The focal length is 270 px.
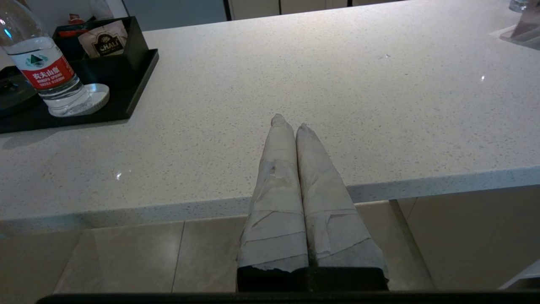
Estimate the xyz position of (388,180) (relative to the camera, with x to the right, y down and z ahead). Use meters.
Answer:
(0.127, 0.027, 0.297)

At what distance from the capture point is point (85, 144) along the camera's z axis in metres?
0.39

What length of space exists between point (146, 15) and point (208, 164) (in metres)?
1.94

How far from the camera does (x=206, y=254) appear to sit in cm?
121.6

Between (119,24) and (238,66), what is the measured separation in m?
0.24

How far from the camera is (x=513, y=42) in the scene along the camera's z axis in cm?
46.2

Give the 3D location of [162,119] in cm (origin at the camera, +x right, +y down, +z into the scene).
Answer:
(-17.0, -5.6, 42.1)

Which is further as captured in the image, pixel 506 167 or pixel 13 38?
pixel 13 38

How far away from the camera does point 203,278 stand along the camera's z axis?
45.14 inches

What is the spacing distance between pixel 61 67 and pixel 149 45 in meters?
0.25

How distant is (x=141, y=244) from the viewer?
1.27 m

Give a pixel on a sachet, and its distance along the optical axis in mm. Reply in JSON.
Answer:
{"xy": [103, 40], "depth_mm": 505}

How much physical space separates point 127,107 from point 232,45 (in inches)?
10.57

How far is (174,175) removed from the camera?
33.9 cm

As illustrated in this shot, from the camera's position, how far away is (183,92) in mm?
472

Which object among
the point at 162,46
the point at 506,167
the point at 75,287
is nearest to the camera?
the point at 506,167

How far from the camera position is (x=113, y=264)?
1210 millimetres

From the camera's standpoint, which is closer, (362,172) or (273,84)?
(362,172)
